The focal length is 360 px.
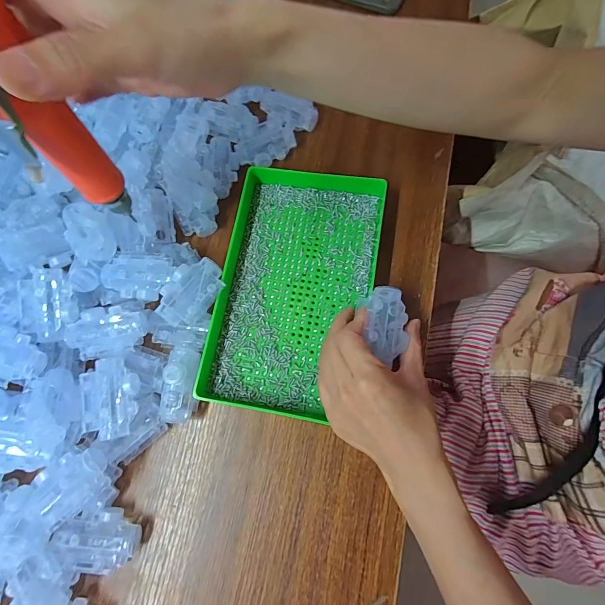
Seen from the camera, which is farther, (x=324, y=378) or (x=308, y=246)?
(x=308, y=246)

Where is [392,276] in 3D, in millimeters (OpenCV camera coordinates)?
(94, -28, 375)

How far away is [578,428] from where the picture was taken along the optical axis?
0.353m

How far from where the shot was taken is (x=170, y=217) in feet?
1.257

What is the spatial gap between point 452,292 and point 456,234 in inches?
9.39

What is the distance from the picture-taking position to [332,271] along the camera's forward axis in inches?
14.57

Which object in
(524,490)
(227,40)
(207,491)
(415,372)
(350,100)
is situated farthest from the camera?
(524,490)

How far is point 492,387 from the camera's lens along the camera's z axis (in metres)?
0.413

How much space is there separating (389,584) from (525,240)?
50.7cm

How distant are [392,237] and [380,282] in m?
0.053

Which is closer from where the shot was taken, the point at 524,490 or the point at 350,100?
the point at 350,100

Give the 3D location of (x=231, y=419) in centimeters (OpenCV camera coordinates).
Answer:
(-7.1, 11.5, 35.4)

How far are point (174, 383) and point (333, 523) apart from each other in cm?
18.9

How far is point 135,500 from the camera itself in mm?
342

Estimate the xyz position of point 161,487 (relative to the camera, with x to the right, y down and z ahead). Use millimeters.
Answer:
(-135, 175, 340)

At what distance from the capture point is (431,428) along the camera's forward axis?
10.69 inches

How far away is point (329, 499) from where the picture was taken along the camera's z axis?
32.9cm

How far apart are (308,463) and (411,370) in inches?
5.24

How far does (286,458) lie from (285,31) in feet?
1.086

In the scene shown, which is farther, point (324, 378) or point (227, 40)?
point (324, 378)

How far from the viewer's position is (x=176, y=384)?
32.6cm

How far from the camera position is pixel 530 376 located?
0.389m

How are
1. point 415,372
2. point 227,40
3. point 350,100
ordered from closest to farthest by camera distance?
point 227,40, point 350,100, point 415,372
